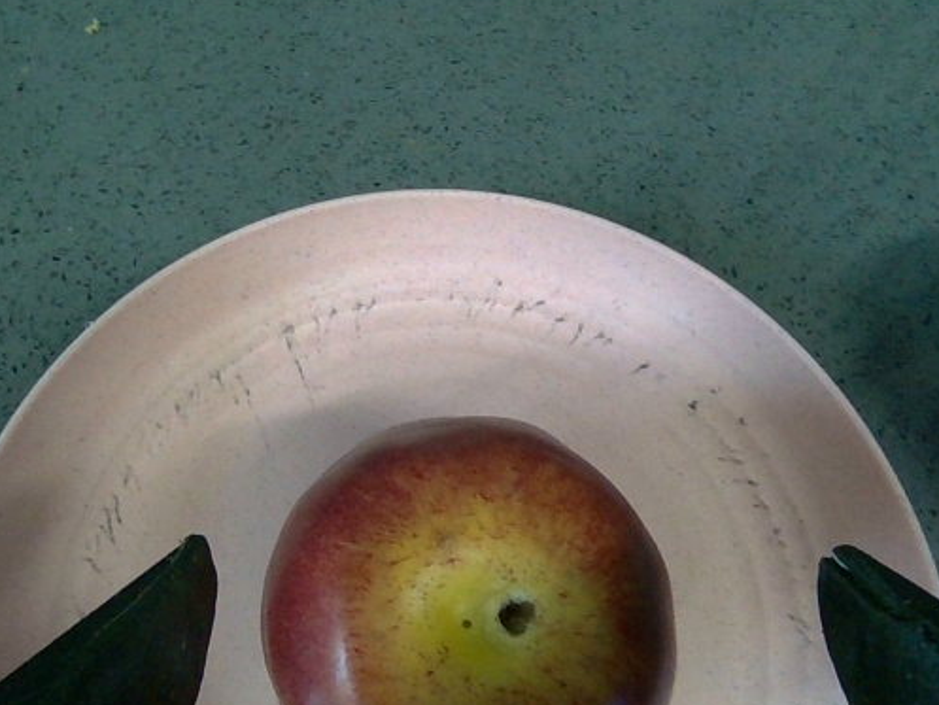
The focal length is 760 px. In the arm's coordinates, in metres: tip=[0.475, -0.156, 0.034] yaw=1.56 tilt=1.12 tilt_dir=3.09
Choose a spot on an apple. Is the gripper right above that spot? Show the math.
Apple: at (469, 636)
Where the gripper would land: (492, 607)
Offset right in the picture: about -0.004 m
Offset up in the picture: about -0.004 m
Picture right, in the arm's axes = (cos(yaw), sin(yaw)) = (cos(1.56), sin(1.56)) = (0.011, 1.000)
Picture up, in the arm's axes = (-sin(yaw), cos(yaw)) = (-1.000, 0.011)
Move = offset right * picture right + offset up * picture up = -0.004 * (0.011, 1.000) + (-0.004) * (-1.000, 0.011) = (0.004, -0.004) m
Goal = tip + move = (0.475, -0.156) + (0.004, -0.004) = (0.479, -0.160) m
Length of the move = sqrt(0.004^2 + (-0.004)^2) = 0.006 m
Lined up (within 0.02 m)? 0.006 < 0.02, so yes
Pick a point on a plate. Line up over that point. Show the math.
Plate: at (339, 322)
Where the gripper would land: (492, 607)
Offset right in the picture: about -0.033 m
Offset up in the picture: about 0.102 m
Picture right, in the arm's axes = (cos(yaw), sin(yaw)) = (cos(1.56), sin(1.56)) = (0.011, 1.000)
Picture up, in the arm's axes = (-sin(yaw), cos(yaw)) = (-1.000, 0.011)
Move = offset right * picture right + offset up * picture up = -0.033 * (0.011, 1.000) + 0.102 * (-1.000, 0.011) = (-0.102, -0.032) m
Goal = tip + move = (0.475, -0.156) + (-0.102, -0.032) = (0.373, -0.188) m
Length of the move = sqrt((-0.102)^2 + (-0.032)^2) = 0.107 m
Already lined up (within 0.02 m)? 0.107 >= 0.02, so no
